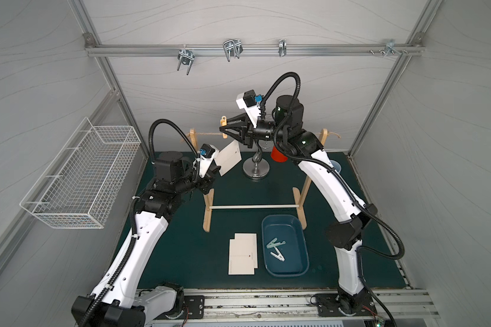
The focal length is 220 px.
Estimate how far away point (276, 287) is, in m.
0.80
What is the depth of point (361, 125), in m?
1.14
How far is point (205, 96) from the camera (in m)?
0.99
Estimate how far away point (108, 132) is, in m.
0.78
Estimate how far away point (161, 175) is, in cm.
52.0
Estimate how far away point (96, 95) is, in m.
0.84
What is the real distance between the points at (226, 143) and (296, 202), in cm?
53.0
